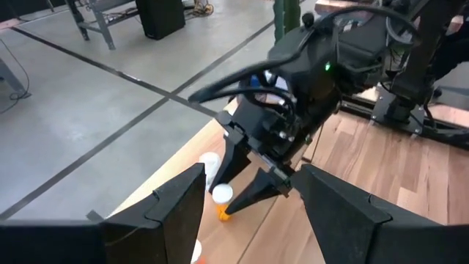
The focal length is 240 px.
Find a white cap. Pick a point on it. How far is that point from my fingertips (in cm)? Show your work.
Where the fingertips would meet: pixel (257, 175), depth ≈ 11.0 cm
White cap: pixel (222, 193), depth ≈ 30.4 cm
Forward = object depth - fingertip depth = 30.4 - 11.0 = 19.4 cm
Right of the fingertips ≈ -2.7 cm
Down from the fingertips ≈ 5.8 cm
Distance = sqrt(forward^2 + right^2 + down^2) = sqrt(19.4^2 + (-2.7)^2 + 5.8^2) = 20.4 cm
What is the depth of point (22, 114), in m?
2.12
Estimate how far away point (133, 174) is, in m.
1.61
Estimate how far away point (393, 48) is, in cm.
22.6
